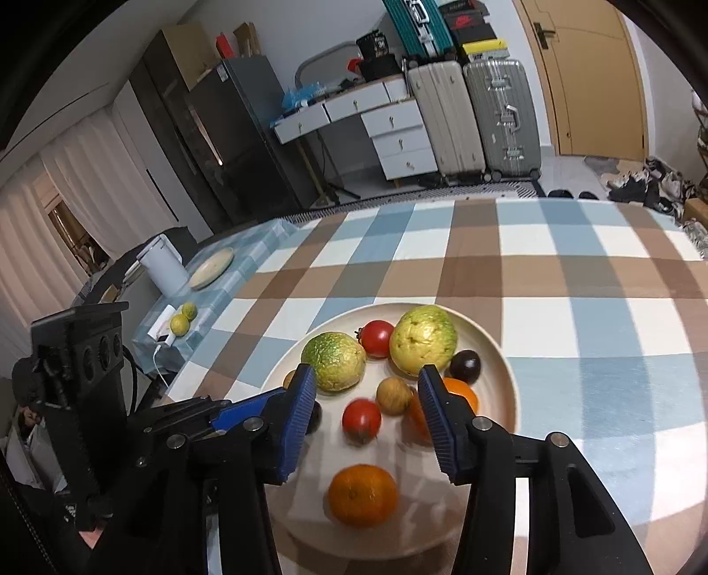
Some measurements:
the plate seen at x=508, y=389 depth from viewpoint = 14.5 centimeters
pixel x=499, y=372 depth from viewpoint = 15.9 centimeters
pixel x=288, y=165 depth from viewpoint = 179.2 centimeters
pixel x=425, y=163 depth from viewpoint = 147.4 centimeters
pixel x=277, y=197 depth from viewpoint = 194.4 centimeters
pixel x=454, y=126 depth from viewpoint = 122.2 centimeters
